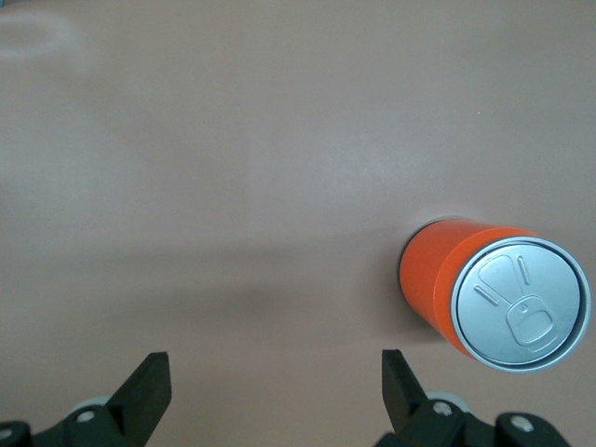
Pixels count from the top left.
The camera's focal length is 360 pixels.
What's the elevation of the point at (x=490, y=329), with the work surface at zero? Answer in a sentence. It's 19.2 centimetres up.
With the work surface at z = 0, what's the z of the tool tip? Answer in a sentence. I'd estimate 45.9 centimetres.
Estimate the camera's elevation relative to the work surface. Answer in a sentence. The camera is at 61.6 centimetres.
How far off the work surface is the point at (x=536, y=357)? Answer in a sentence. Its height is 18.9 centimetres.
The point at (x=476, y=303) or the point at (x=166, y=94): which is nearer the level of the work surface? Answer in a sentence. The point at (x=166, y=94) is lower.
